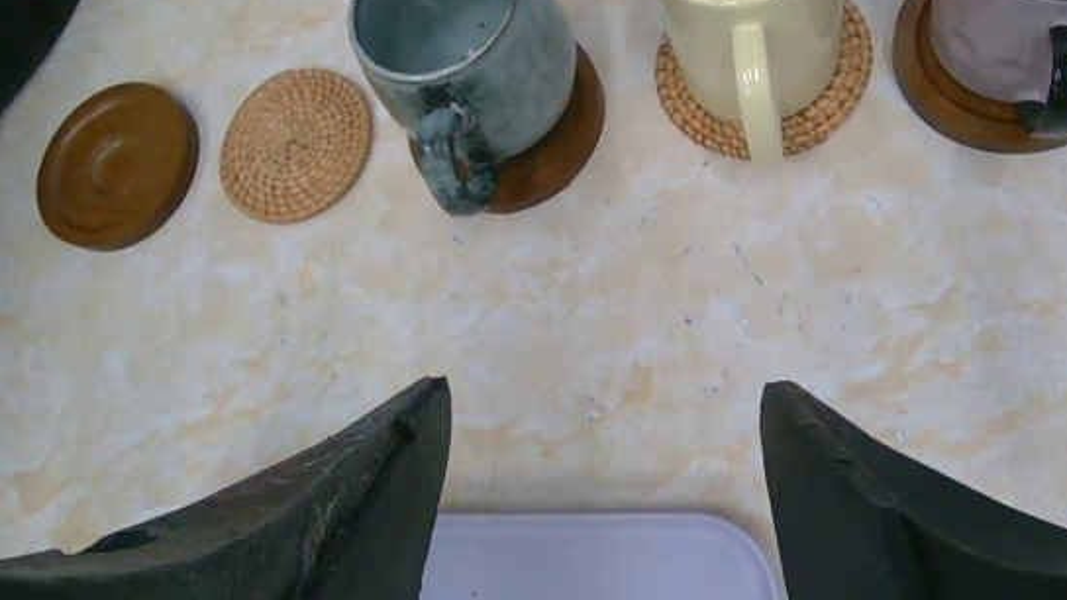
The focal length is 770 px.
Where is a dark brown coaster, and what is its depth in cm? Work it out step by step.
Pixel: (122, 155)
Edges: (69, 242), (168, 93)
Size in the image = sqrt((168 - 69)^2 + (242 - 93)^2) = 179 px
True size ≈ 10.7 cm
Depth = focal length * true size / size in the image = 770 * 10.7 / 179 = 46.0 cm
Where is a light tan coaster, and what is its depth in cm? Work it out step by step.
Pixel: (297, 146)
Edges: (271, 221), (322, 68)
Size in the image = sqrt((322 - 271)^2 + (221 - 68)^2) = 161 px
True size ≈ 9.6 cm
Depth = focal length * true size / size in the image = 770 * 9.6 / 161 = 45.9 cm
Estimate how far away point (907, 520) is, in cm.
8.2
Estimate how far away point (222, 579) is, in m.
0.064
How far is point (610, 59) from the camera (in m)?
0.414
